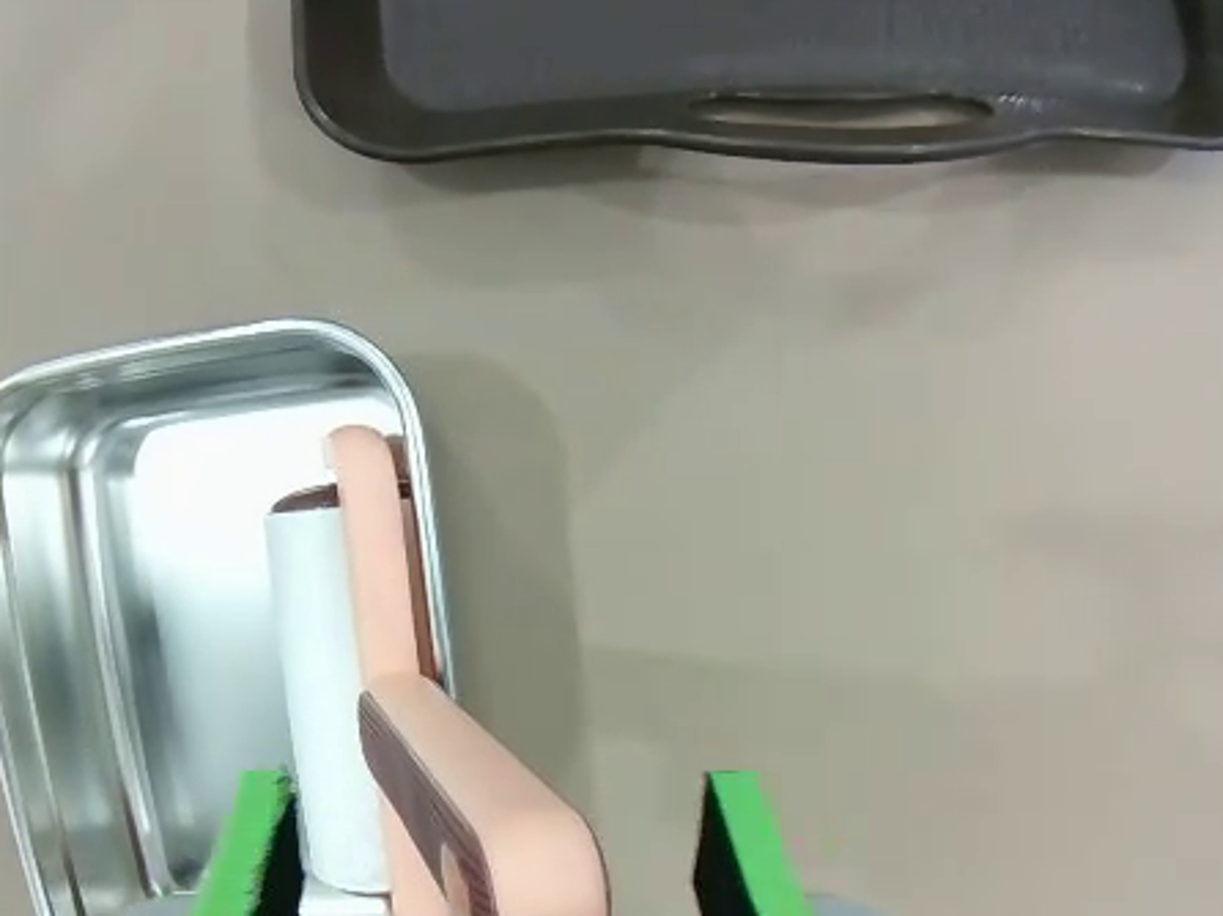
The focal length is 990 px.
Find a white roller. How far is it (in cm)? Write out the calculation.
Position in the image: (308, 552)
Opposite edges: (299, 510), (351, 891)
Span in the image = √((351 - 299)² + (891 - 510)²) = 385 px
Actual span ≈ 9.8 cm
Depth = focal length × actual span / span in the image = 990 × 9.8 / 385 = 25.2 cm
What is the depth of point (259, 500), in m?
0.281
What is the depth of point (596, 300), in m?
0.266
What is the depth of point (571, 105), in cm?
25.1
